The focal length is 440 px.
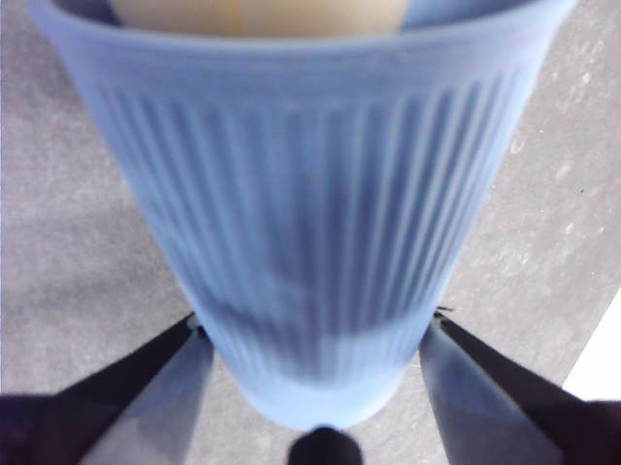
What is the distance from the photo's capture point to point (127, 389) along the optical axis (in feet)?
0.268

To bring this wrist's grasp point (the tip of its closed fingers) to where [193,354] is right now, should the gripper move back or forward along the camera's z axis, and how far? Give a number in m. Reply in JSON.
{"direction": "back", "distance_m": 0.026}

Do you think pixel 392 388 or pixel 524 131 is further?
pixel 524 131

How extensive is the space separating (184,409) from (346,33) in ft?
0.329

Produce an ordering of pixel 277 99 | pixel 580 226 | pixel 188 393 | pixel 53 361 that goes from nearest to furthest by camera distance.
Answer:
pixel 277 99
pixel 188 393
pixel 53 361
pixel 580 226

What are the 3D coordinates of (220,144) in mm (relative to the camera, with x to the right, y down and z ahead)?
(-13, -12, 58)

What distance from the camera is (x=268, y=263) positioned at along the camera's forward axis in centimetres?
7.3

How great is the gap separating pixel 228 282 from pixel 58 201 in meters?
0.092

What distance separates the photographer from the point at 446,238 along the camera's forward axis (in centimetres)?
8.3

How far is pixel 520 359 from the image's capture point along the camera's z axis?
1.809 feet

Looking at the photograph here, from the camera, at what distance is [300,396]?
0.105 meters

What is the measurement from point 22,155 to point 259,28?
79 mm

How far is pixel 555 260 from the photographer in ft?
1.449

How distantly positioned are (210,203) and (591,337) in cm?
74.5

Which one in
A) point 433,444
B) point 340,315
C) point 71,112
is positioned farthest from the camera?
point 433,444

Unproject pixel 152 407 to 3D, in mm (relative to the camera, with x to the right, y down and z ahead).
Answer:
(-33, 36, 88)

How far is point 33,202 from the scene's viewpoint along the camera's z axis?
0.446ft

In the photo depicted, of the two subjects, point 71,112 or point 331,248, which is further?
point 71,112

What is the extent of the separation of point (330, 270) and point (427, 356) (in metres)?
0.060

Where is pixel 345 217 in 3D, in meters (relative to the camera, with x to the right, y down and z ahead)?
(0.004, -0.002, 0.066)

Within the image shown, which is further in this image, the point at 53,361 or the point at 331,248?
the point at 53,361

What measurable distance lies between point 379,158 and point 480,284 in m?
0.336

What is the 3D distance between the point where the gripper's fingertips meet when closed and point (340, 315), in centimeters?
5.2

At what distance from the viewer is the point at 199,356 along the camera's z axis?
111mm

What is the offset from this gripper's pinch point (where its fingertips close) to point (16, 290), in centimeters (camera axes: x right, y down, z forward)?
(-10.0, -0.6, 1.2)

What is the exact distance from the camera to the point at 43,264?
0.483 ft

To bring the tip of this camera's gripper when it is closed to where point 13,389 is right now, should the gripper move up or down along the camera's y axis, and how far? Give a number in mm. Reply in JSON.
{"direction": "down", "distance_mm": 34}
